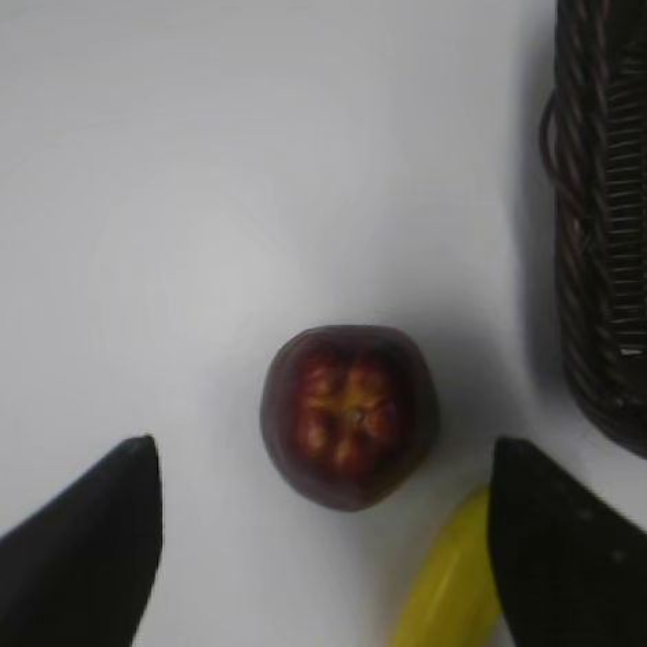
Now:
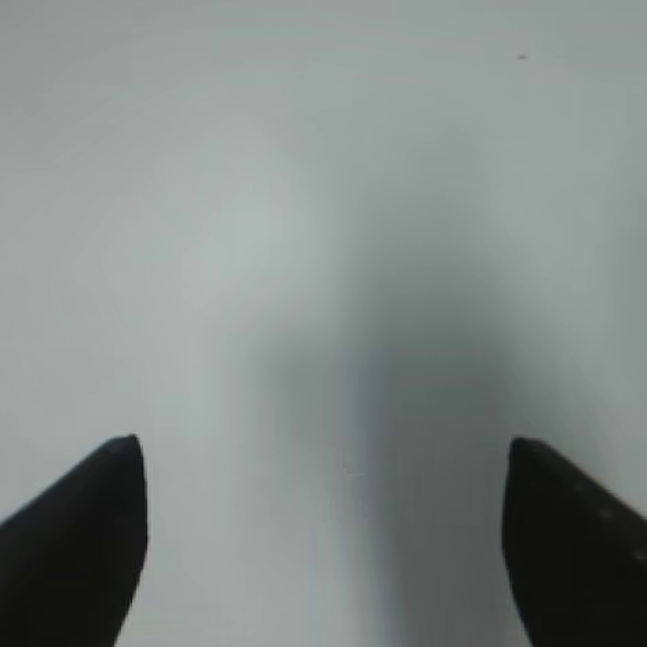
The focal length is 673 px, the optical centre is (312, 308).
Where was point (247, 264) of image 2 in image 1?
[149, 126]
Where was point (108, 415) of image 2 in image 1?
[15, 277]
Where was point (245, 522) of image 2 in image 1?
[153, 376]
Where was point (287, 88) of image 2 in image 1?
out of view
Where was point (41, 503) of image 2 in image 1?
on the gripper
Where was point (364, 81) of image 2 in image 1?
out of view
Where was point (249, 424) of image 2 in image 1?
[155, 280]
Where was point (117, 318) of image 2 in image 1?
[23, 183]
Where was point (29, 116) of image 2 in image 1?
out of view
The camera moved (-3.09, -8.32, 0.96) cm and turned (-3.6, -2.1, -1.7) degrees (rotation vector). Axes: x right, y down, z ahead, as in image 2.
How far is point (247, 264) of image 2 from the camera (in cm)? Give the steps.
Match in image 1: (149, 126)
Lens distortion: small
Without the rotation = (149, 126) rotated by (3.6, 2.1, 1.7) degrees = (178, 77)
Disparity in y = 77 - 264 = -187 px
Pixels from centre = 77 - 308 = -231 px
Depth = (focal length · move down - pixels from centre · move ahead) / disparity = (673 · (-8.32) - (-231) · 0.96) / (-187) = (-5599.36 - (-221.76)) / (-187) = -5377.6 / (-187) = 28.8 cm
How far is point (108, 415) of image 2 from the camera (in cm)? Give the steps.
Match in image 1: (15, 277)
Lens distortion: small
Without the rotation = (15, 277) rotated by (3.6, 2.1, 1.7) degrees = (44, 227)
Disparity in y = 227 - 415 = -188 px
Pixels from centre = 227 - 308 = -81 px
Depth = (focal length · move down - pixels from centre · move ahead) / disparity = (673 · (-8.32) - (-81) · 0.96) / (-188) = (-5599.36 - (-77.76)) / (-188) = -5521.6 / (-188) = 29.4 cm
